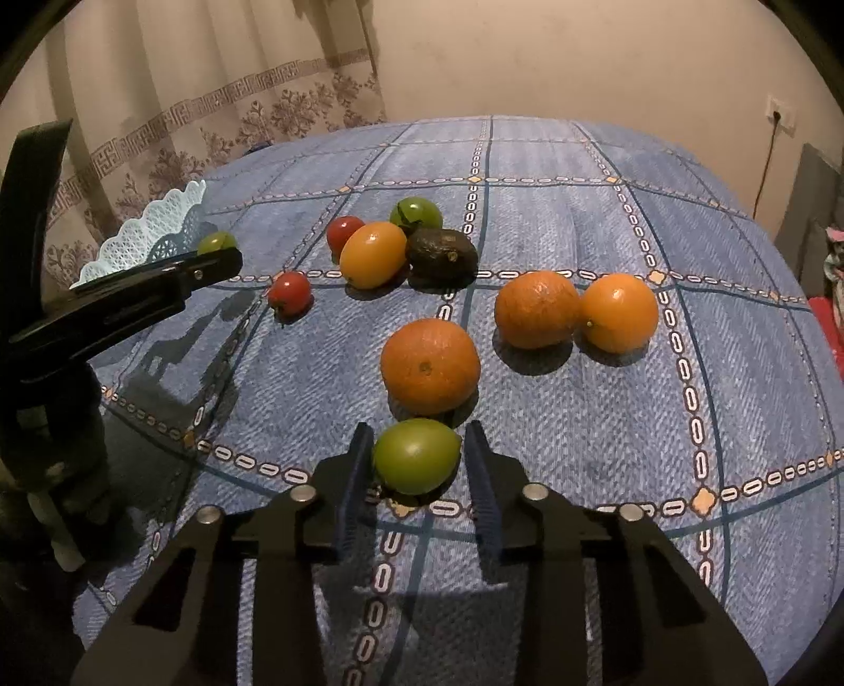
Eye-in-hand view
1. If a printer prints this photo starting from its bottom edge, which of the large orange seen at (620, 306) or the green fruit seen at (417, 453) gets printed first?
A) the green fruit
B) the large orange
A) the green fruit
2. Packing a shelf left to right in the order shown in the photo, does the large orange seen at (620, 306) go in before or after the green tomato seen at (411, 212)?
A) before
B) after
B) after
3. Suppose the image were accidentally flipped horizontally. Would the large orange seen at (620, 306) then show up to the left or right of the green tomato seen at (411, 212)?
A) right
B) left
B) left
4. Suppose a sound pulse were emitted from the camera. Which would it hit sooner, the green fruit seen at (417, 453) or the green tomato seen at (411, 212)?
A) the green tomato
B) the green fruit
B) the green fruit
